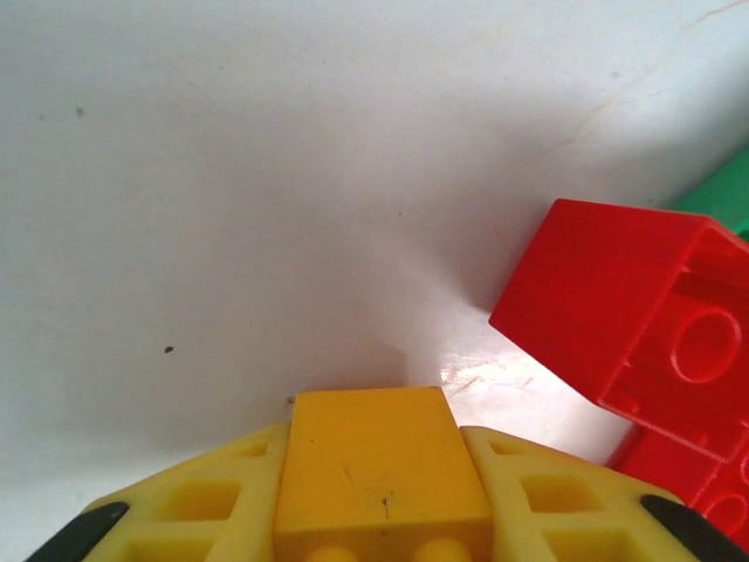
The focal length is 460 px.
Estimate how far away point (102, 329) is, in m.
0.093
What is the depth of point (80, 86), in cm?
8.2
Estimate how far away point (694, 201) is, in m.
0.108
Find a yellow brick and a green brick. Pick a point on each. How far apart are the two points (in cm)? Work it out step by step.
Yellow brick: at (380, 482), depth: about 7.2 cm
Green brick: at (721, 196), depth: about 10.3 cm
Gap across the image: about 9.3 cm
Depth gap = 10.3 - 7.2 = 3.1 cm
Total distance = sqrt(gap across the image^2 + depth gap^2) = sqrt(9.3^2 + 3.1^2) = 9.8 cm
